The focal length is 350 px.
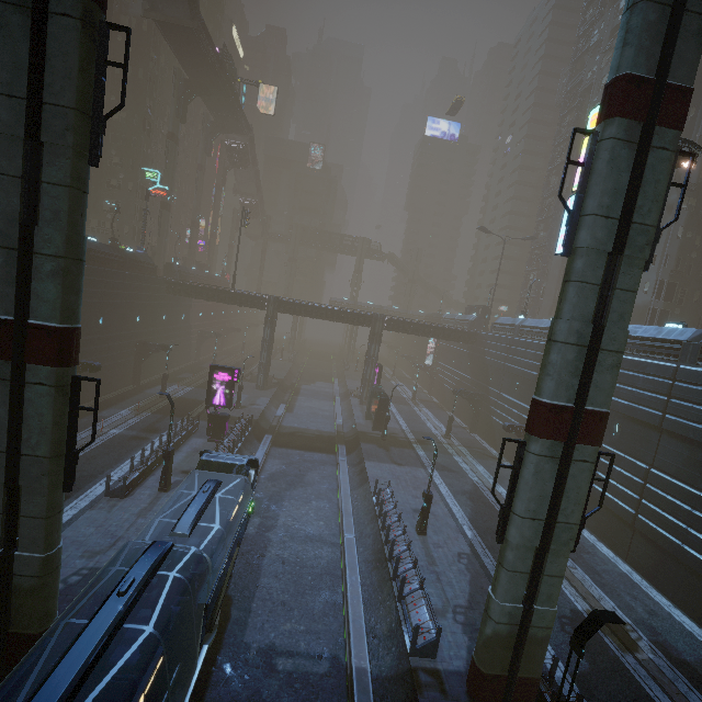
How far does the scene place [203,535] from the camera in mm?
13273

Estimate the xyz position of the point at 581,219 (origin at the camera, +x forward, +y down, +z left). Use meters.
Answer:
(9.88, -3.69, -6.50)

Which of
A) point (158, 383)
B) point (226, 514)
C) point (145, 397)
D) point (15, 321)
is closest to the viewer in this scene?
point (15, 321)

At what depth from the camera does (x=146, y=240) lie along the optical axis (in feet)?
185

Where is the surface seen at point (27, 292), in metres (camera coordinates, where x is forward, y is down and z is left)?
(9.02, -1.51, 8.30)

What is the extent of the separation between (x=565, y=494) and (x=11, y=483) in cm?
1578

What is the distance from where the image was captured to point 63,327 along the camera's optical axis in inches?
363

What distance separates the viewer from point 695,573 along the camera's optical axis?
1711 cm

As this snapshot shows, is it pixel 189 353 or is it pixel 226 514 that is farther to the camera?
pixel 189 353

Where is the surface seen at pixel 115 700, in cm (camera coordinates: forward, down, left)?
(661, 658, 443)

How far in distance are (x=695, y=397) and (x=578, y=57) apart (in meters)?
60.8

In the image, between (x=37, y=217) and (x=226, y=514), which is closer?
(x=37, y=217)

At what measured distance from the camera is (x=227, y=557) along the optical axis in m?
11.6

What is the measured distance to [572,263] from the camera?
10.1 meters

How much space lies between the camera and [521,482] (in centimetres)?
1074

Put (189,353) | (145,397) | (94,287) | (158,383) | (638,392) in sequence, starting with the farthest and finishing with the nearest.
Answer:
1. (189,353)
2. (158,383)
3. (145,397)
4. (94,287)
5. (638,392)

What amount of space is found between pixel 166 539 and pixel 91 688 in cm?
410

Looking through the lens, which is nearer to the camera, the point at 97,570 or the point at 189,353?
the point at 97,570

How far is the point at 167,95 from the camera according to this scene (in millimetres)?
59812

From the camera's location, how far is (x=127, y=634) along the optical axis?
344 inches

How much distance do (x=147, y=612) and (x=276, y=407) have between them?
32709 mm

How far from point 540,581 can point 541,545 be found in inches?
53.4

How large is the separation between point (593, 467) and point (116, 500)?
21704 mm
